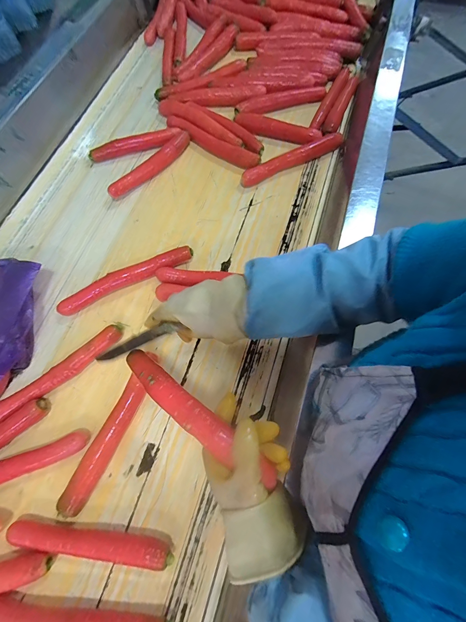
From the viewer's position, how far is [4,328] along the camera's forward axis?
18.38 inches

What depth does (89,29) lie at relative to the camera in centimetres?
72.2

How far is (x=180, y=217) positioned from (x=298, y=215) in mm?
261

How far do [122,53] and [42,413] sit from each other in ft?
3.229

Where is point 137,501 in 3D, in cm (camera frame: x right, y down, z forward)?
(-15.0, 30.1, 43.9)

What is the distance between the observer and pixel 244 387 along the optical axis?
48.8cm

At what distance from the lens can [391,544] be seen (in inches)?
6.37

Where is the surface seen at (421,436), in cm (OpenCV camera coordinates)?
(11.6, 7.7, 17.2)

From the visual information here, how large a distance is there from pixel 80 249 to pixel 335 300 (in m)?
0.530

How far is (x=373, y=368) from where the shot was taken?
21.5cm

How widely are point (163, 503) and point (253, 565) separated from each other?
0.240m

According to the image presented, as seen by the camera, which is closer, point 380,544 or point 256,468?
point 380,544

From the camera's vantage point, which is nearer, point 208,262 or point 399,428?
point 399,428

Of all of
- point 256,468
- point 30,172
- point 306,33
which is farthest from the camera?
point 306,33

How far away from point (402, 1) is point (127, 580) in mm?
1410

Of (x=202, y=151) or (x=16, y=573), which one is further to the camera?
(x=202, y=151)

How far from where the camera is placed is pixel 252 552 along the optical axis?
253 mm

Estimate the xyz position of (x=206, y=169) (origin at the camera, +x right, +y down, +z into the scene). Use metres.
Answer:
(-0.063, -0.333, 0.656)

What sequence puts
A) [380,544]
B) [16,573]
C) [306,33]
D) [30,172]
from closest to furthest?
[380,544] < [16,573] < [30,172] < [306,33]

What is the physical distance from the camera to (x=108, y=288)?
53.1 cm

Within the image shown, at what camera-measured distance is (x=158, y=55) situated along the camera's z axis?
0.801m

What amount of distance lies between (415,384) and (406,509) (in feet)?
0.239

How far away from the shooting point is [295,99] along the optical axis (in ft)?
2.320
